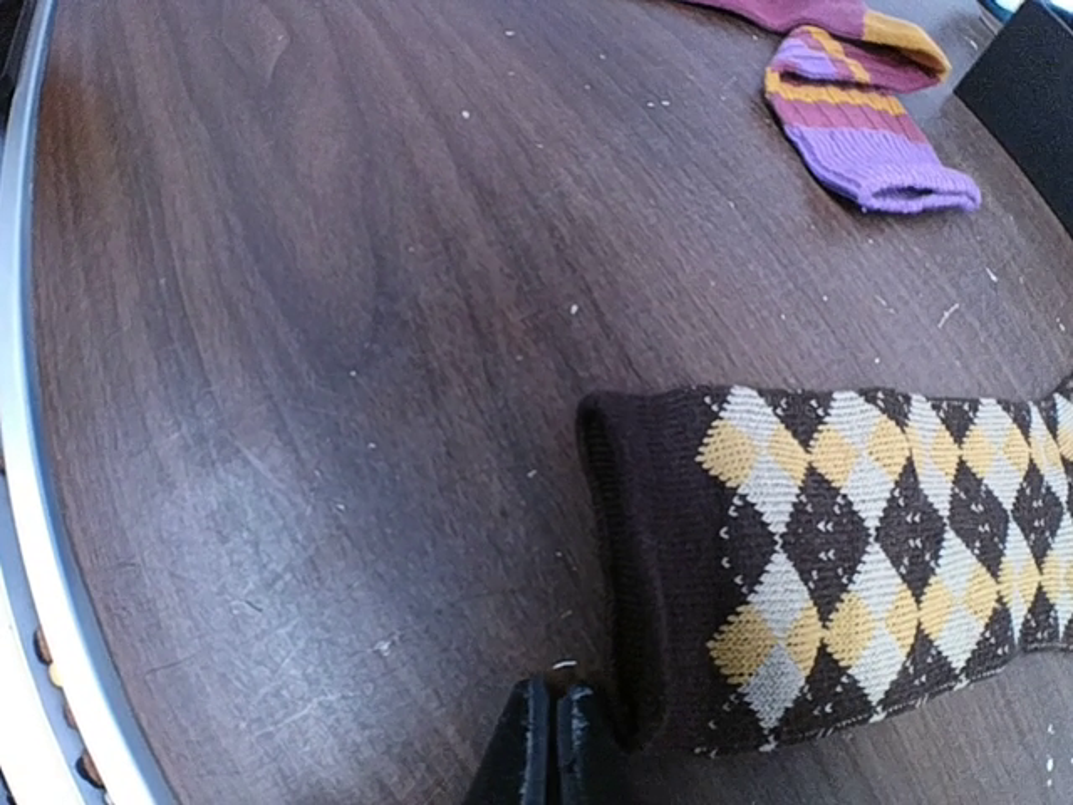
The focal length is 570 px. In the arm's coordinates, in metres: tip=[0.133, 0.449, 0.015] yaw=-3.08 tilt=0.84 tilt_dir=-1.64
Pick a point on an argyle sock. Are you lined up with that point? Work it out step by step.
Argyle sock: pixel (829, 560)
Going straight down, the gripper lands at: (550, 700)
Error right in the picture ~ 0.059 m
Error up in the picture ~ 0.023 m
Picture right, in the arm's axes = (cos(yaw), sin(yaw)) = (cos(-3.08), sin(-3.08)) = (-0.998, -0.062)
Picture up, in the arm's axes = (-sin(yaw), cos(yaw)) = (0.062, -0.998)
Move = error right * picture right + error up * picture up = 0.059 * (-0.998, -0.062) + 0.023 * (0.062, -0.998) = (-0.057, -0.027) m
New position = tip + move = (0.133, 0.449) + (-0.057, -0.027) = (0.076, 0.422) m
Length of the move = sqrt((-0.057)**2 + (-0.027)**2) = 0.063 m
Lined up (within 0.02 m)? 0.063 >= 0.02, so no
